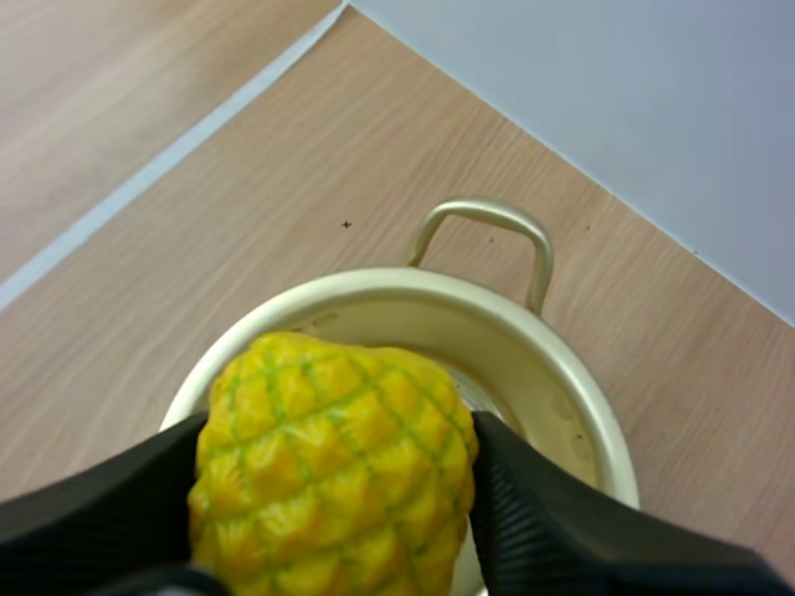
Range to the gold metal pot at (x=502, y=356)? 0.183 m
